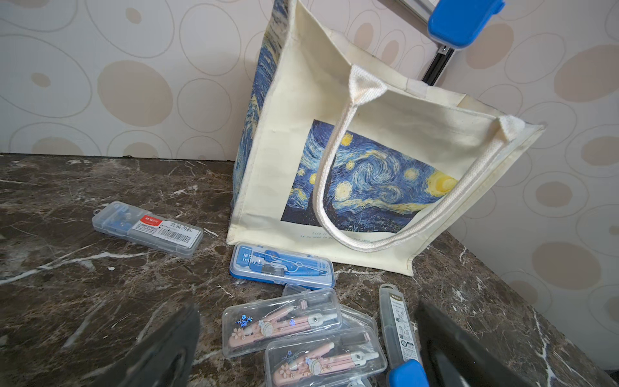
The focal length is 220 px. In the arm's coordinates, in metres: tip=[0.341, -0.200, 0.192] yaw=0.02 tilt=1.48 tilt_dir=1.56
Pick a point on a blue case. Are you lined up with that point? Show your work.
Blue case: at (261, 263)
Spot straight below the gripper: below the image
Error right in the image ≈ -0.007 m
Error up in the image ≈ 0.155 m
Image right, in the arm's axes = (cos(yaw), sin(yaw)) = (cos(0.02), sin(0.02)) = (1.000, 0.020)
Image up, in the arm's axes = (-sin(yaw), cos(yaw)) = (-0.020, 1.000)
Move = error right * image right + error up * image up = -0.007 * (1.000, 0.020) + 0.155 * (-0.020, 1.000) = (-0.010, 0.155) m
New position = tip + move = (0.341, -0.200) + (-0.010, 0.155) = (0.331, -0.045) m
Distance to move = sqrt((-0.010)^2 + 0.155^2) = 0.155 m
Lined up (within 0.02 m)? 0.155 >= 0.02, so no
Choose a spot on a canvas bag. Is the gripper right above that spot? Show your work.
Canvas bag: at (403, 148)
Spot straight below the gripper: below the image
Error right in the image ≈ 0.118 m
Error up in the image ≈ 0.208 m
Image right, in the arm's axes = (cos(yaw), sin(yaw)) = (cos(0.02), sin(0.02)) = (1.000, 0.020)
Image up, in the arm's axes = (-sin(yaw), cos(yaw)) = (-0.020, 1.000)
Move = error right * image right + error up * image up = 0.118 * (1.000, 0.020) + 0.208 * (-0.020, 1.000) = (0.114, 0.210) m
New position = tip + move = (0.341, -0.200) + (0.114, 0.210) = (0.455, 0.010) m
Distance to move = sqrt(0.114^2 + 0.210^2) = 0.239 m
Lined up (within 0.02 m)? 0.239 >= 0.02, so no
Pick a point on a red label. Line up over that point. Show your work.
Red label: at (147, 219)
Spot straight below the gripper: below the image
Error right in the image ≈ -0.170 m
Error up in the image ≈ 0.176 m
Image right, in the arm's axes = (cos(yaw), sin(yaw)) = (cos(0.02), sin(0.02)) = (1.000, 0.020)
Image up, in the arm's axes = (-sin(yaw), cos(yaw)) = (-0.020, 1.000)
Move = error right * image right + error up * image up = -0.170 * (1.000, 0.020) + 0.176 * (-0.020, 1.000) = (-0.174, 0.173) m
New position = tip + move = (0.341, -0.200) + (-0.174, 0.173) = (0.167, -0.027) m
Distance to move = sqrt((-0.174)^2 + 0.173^2) = 0.245 m
Already lined up (within 0.02 m)? 0.245 >= 0.02, so no
